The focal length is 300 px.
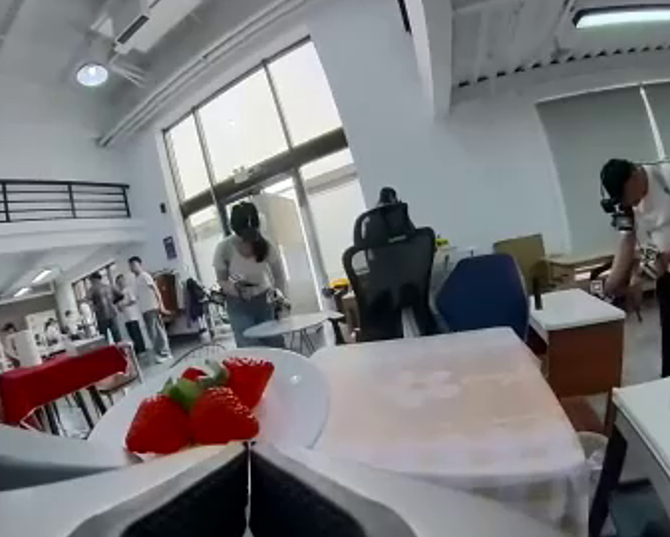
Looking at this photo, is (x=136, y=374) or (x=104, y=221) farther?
(x=104, y=221)

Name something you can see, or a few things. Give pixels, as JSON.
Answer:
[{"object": "plate", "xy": [291, 392]}]

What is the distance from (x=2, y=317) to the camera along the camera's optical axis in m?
3.731

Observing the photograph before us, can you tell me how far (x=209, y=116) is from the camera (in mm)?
5045

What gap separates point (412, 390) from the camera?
641 millimetres

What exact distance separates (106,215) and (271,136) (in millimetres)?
3633

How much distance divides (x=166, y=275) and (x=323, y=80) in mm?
4228

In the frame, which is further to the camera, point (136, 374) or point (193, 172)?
point (193, 172)

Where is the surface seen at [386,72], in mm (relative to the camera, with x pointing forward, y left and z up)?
(3820, -804, 2616)

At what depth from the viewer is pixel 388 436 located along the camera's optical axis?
483mm

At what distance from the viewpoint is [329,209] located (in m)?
4.744

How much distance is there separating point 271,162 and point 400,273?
3.941 m

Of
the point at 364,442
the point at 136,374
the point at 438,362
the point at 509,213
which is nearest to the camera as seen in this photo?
the point at 364,442

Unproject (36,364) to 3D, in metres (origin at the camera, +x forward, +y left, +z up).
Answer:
(1.274, 1.930, -0.629)

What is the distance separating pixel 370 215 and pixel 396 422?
1.086 metres

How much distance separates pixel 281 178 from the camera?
190.22 inches

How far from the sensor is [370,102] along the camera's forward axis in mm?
3952

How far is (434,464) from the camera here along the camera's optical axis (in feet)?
1.262
